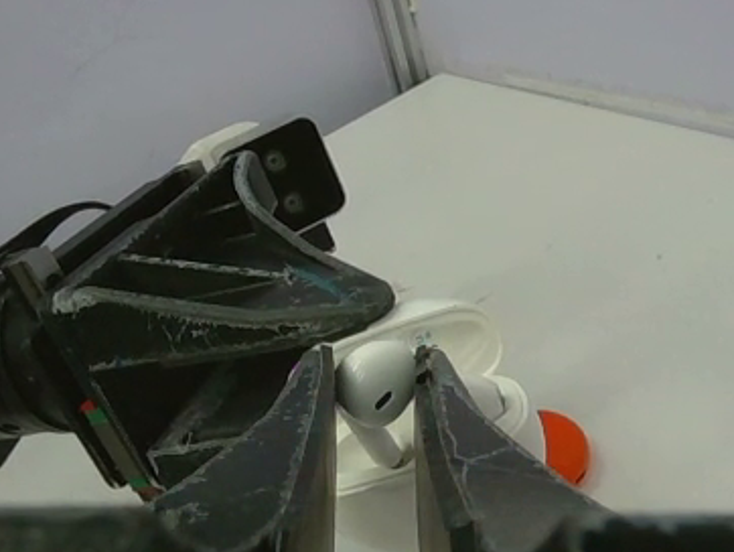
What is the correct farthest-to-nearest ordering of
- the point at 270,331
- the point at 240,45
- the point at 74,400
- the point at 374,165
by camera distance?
the point at 240,45
the point at 374,165
the point at 74,400
the point at 270,331

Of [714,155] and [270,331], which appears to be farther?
[714,155]

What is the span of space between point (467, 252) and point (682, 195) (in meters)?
0.151

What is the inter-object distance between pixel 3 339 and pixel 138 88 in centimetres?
52.7

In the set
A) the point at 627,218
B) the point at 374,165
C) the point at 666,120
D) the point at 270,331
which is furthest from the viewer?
the point at 374,165

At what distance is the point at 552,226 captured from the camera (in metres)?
0.546

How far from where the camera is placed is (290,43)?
78.7 centimetres

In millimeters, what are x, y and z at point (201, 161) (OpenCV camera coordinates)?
(-55, -39, 267)

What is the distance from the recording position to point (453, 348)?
0.165m

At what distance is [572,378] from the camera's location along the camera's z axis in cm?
42.3

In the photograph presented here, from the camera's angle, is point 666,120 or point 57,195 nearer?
point 666,120

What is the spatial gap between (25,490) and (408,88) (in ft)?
1.864

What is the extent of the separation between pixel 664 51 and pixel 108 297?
0.526 m

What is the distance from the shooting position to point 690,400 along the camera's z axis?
0.388 metres

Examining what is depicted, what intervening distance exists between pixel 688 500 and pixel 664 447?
1.23 inches

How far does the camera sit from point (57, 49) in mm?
671

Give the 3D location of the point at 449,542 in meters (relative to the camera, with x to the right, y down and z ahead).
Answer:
(0.007, 0.023, 0.069)

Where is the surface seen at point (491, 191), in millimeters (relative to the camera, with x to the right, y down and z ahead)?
(96, -65, 607)

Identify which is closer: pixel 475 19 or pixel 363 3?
pixel 475 19

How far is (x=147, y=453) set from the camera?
8.02 inches

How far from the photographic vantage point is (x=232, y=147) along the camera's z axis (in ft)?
0.963

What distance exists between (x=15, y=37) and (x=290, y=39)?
0.835ft

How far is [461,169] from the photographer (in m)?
0.648
